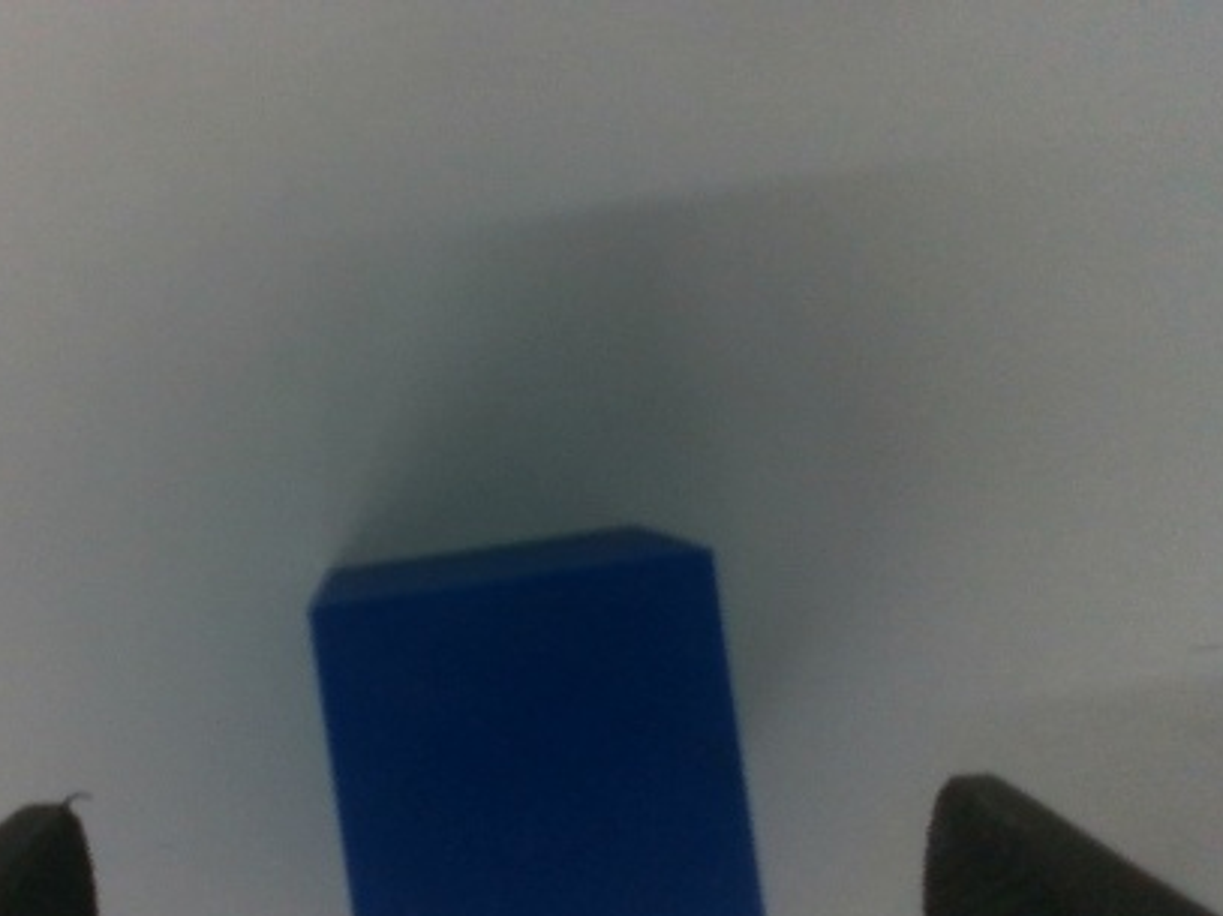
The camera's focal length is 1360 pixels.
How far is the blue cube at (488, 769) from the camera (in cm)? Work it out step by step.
True size ~ 4.8 cm
Opposite edges: (334, 792), (738, 734)
Apparent size = sqrt((738 - 334)**2 + (792 - 734)**2) = 408 px
Depth = focal length * true size / apparent size = 1360 * 4.8 / 408 = 16.0 cm
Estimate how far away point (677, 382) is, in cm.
20.6
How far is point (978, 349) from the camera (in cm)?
20.8
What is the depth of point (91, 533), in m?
0.200
